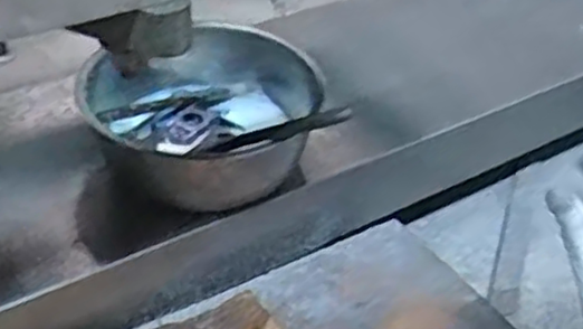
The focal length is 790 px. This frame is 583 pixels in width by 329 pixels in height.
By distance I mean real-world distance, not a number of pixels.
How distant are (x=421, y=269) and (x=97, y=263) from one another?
265 millimetres

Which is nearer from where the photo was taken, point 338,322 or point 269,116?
point 338,322

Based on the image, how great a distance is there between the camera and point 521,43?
0.933m

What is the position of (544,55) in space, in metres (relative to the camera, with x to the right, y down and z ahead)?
(0.295, -0.127, 0.921)

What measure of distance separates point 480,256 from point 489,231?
1.48 inches

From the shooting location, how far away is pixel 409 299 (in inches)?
25.08

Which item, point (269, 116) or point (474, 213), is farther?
point (474, 213)

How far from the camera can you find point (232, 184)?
59.8 centimetres

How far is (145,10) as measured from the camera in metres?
0.380

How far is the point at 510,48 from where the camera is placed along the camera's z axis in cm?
93.6

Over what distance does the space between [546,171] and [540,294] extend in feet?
0.572

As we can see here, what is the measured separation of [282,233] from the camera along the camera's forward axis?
26.66 inches

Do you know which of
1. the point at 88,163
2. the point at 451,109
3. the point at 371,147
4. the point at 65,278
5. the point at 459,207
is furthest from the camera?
the point at 451,109

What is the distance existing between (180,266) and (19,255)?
0.396 feet

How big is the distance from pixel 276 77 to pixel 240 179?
12.7 cm

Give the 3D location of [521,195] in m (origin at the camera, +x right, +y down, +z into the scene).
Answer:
(0.242, 0.032, 0.828)

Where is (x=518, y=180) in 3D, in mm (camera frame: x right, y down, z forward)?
(241, 17, 836)

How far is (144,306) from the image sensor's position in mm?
618

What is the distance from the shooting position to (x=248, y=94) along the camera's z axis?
2.310 feet

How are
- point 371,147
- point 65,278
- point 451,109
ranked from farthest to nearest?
point 451,109, point 371,147, point 65,278

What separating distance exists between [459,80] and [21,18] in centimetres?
67.8

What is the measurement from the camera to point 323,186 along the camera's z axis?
2.249ft

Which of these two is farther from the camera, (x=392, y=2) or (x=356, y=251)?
(x=392, y=2)
